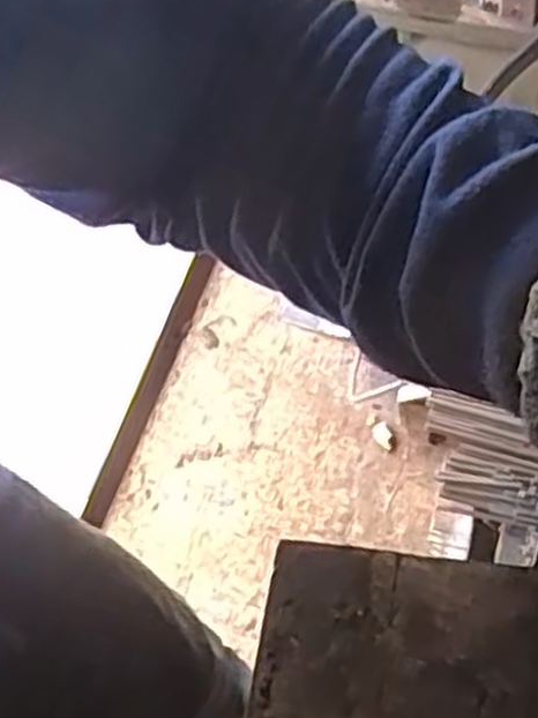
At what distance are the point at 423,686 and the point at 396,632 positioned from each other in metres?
0.014

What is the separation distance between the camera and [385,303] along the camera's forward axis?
247 mm

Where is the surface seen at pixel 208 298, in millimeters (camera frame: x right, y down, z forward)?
(-96, -103, 1515)

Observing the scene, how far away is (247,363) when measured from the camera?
145.0 cm

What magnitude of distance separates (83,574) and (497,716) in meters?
0.461

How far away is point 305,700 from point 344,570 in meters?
0.031

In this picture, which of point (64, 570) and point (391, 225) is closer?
point (391, 225)

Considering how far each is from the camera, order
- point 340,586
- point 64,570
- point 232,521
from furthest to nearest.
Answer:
point 232,521 → point 64,570 → point 340,586

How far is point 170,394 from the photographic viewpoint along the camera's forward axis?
143.7 cm

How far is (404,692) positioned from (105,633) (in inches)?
18.16

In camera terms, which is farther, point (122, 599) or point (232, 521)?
point (232, 521)

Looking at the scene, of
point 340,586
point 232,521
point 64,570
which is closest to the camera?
point 340,586

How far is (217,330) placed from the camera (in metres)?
1.493

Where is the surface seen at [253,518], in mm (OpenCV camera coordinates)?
(-18, 223, 1330)

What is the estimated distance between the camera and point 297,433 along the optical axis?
1.381 metres

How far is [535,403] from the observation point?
199mm

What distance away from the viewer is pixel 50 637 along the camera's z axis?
636 mm

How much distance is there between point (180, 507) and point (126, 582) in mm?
701

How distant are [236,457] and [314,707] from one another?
1159mm

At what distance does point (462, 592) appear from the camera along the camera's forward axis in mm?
228

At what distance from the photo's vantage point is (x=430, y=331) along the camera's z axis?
23.1cm

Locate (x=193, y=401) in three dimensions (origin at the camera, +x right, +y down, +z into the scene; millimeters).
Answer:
(-112, 61, 1435)
